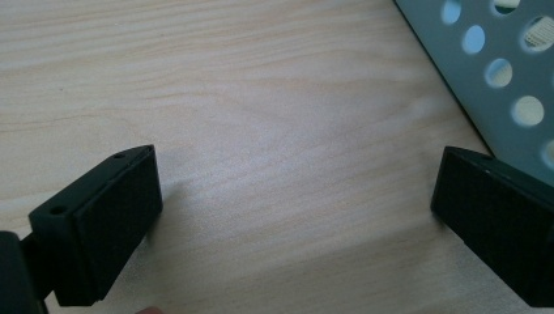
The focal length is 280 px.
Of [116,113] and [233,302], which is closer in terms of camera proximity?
[233,302]

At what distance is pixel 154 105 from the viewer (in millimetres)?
120

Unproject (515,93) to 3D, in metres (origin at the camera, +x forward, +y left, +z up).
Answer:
(0.096, -0.082, 0.022)

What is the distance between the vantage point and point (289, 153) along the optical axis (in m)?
0.11

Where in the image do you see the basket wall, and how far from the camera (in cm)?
(502,79), 10.7 cm

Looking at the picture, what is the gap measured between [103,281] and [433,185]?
0.11 m

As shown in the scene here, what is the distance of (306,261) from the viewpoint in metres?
0.10

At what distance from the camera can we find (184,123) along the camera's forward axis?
0.382 feet

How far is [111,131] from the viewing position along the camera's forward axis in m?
0.12

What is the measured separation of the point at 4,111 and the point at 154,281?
0.319ft

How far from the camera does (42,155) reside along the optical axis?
0.11 meters

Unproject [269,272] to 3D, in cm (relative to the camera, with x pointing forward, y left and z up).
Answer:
(9.5, 0.2, -3.9)

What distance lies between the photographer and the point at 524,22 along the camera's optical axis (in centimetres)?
8.7

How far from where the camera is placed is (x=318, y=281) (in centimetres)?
9.4

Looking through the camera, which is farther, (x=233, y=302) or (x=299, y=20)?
(x=299, y=20)

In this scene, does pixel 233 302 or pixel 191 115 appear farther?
pixel 191 115

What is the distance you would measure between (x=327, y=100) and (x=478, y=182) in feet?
0.22

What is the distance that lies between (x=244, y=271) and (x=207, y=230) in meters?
0.02
